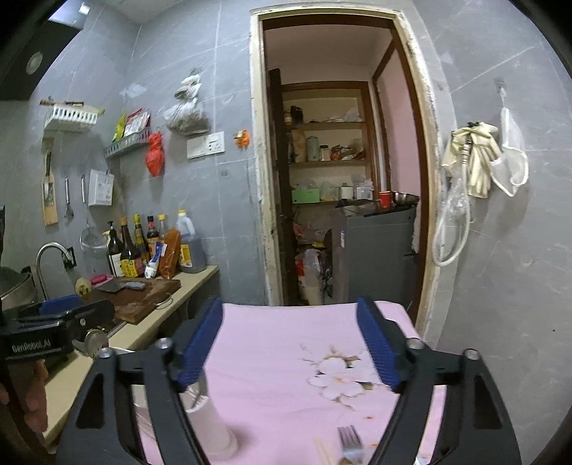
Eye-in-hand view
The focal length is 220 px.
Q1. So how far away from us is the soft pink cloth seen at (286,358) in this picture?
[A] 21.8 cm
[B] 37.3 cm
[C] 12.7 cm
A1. B

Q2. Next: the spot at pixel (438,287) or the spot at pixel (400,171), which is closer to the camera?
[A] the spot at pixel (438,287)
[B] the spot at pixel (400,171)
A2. A

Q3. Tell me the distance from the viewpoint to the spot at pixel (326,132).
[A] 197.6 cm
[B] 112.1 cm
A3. A

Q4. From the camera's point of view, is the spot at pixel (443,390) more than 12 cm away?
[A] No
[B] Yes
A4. B

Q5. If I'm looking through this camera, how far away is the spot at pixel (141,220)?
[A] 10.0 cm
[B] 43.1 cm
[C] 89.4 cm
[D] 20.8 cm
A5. C

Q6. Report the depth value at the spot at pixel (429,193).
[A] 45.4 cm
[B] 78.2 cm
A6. B

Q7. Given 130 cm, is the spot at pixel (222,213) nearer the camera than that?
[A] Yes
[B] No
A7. A

